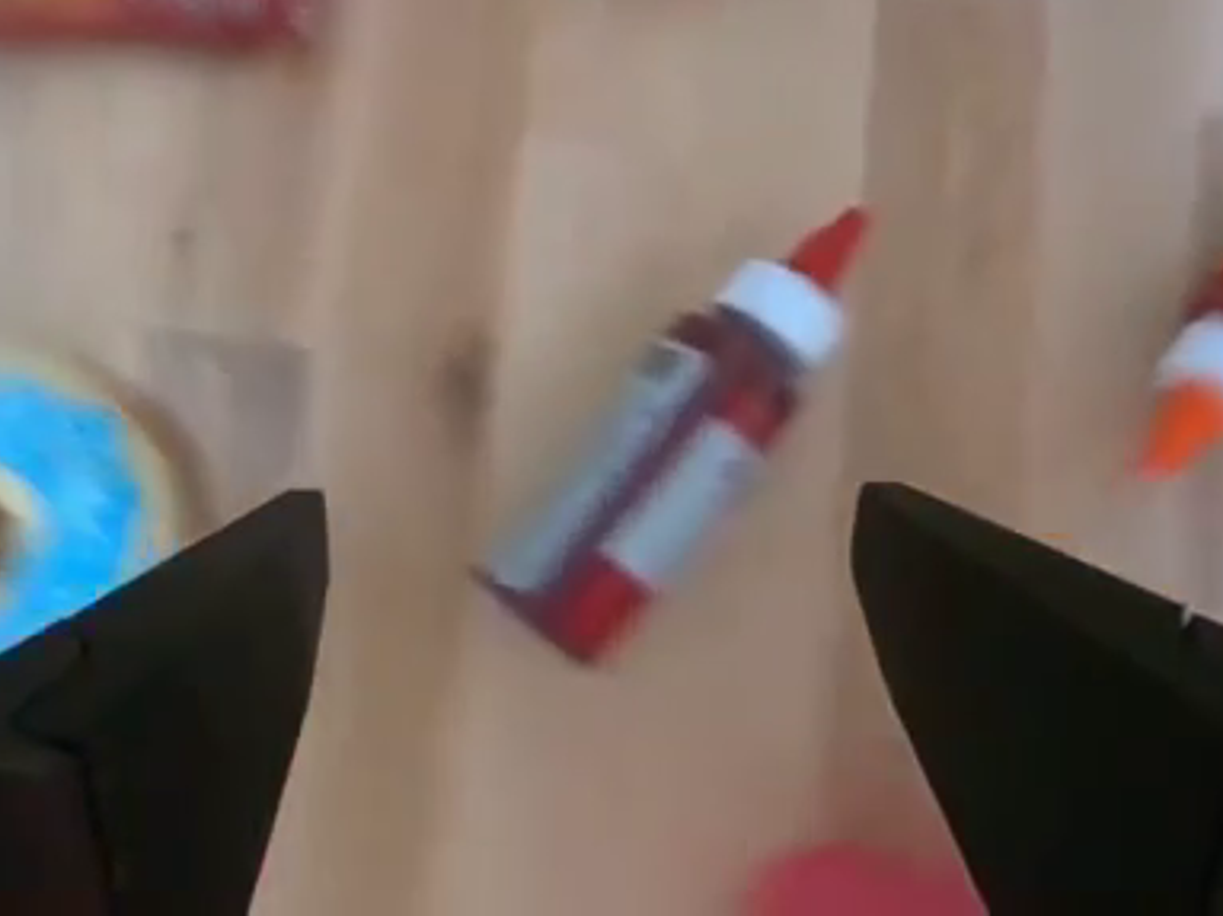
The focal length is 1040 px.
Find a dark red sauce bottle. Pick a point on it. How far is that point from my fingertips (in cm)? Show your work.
Where the fingertips would meet: pixel (606, 533), depth ≈ 11.0 cm
Dark red sauce bottle: pixel (672, 445), depth ≈ 21.7 cm
Forward = object depth - fingertip depth = 21.7 - 11.0 = 10.7 cm
Right of the fingertips ≈ 2.4 cm
Down from the fingertips ≈ 0.0 cm
Distance = √(forward² + right² + down²) = √(10.7² + 2.4² + 0.0²) = 11.0 cm
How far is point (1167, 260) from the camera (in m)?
0.27
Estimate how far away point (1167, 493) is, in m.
0.26
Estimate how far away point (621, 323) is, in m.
0.25
